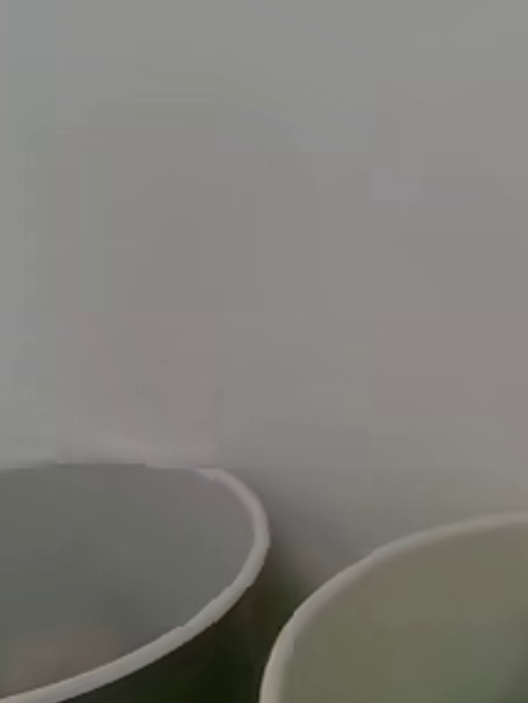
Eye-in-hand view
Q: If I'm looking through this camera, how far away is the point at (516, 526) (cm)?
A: It's about 36.9 centimeters away.
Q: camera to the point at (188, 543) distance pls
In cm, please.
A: Maybe 44.7 centimeters.
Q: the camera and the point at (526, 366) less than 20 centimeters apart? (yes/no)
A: No.
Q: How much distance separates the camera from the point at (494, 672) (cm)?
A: Around 37.2 centimeters.
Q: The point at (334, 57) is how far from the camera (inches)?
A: 14.6 inches or so.
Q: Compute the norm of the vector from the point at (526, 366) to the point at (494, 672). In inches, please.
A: About 4.7 inches.
